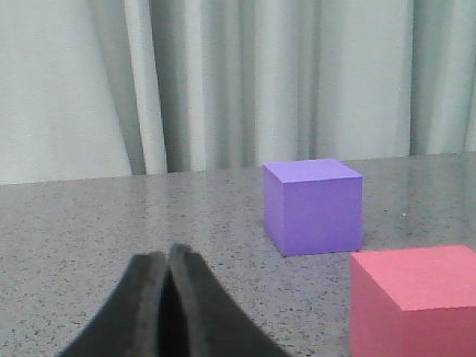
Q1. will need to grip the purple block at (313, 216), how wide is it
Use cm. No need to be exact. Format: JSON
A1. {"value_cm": 8}

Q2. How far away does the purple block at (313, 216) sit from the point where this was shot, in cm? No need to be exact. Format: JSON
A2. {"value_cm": 41}

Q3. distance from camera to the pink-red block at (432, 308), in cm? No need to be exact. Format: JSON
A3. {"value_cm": 22}

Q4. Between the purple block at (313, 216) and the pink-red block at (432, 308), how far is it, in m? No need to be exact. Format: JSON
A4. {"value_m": 0.19}

